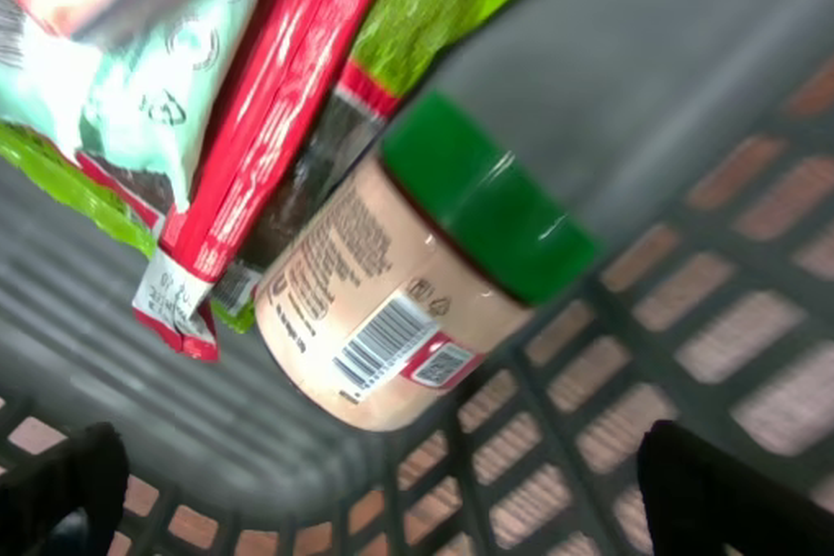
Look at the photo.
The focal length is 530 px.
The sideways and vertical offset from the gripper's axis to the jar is 0.013 m to the right and 0.020 m up.
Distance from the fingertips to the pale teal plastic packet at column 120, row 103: 0.108 m.
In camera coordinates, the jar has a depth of 0.126 m.
